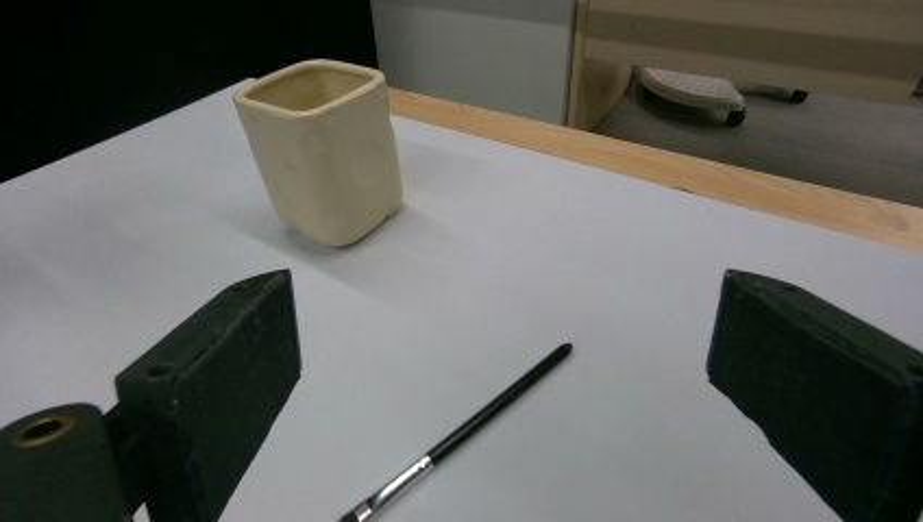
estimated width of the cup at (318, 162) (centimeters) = 9.5
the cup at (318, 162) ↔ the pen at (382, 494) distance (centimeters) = 19.2
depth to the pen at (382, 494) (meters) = 0.214
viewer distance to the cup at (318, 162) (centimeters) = 29.2
